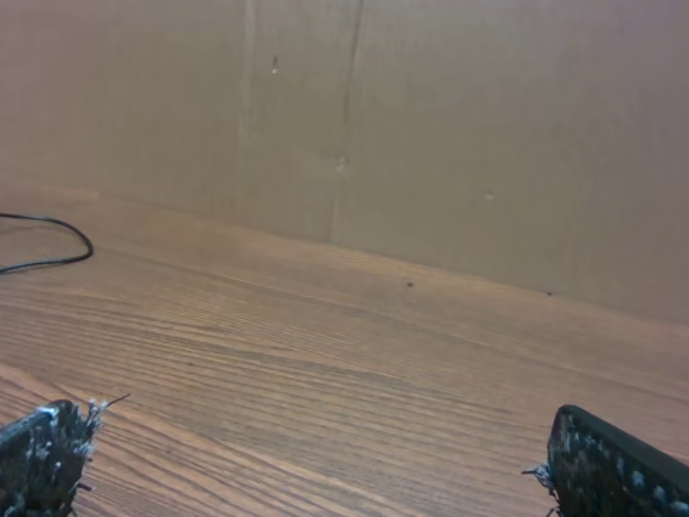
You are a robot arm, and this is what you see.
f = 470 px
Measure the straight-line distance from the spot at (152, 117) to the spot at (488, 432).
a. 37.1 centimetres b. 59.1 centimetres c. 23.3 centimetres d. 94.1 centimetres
b
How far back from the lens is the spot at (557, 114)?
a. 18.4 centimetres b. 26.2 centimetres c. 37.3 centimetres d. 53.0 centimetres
d
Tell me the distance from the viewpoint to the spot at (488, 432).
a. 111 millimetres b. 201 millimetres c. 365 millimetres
c
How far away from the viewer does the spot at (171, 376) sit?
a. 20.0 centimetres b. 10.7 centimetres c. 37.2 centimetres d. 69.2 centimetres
c
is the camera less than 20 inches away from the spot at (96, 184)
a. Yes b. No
b
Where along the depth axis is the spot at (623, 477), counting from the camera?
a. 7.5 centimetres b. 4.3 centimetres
a
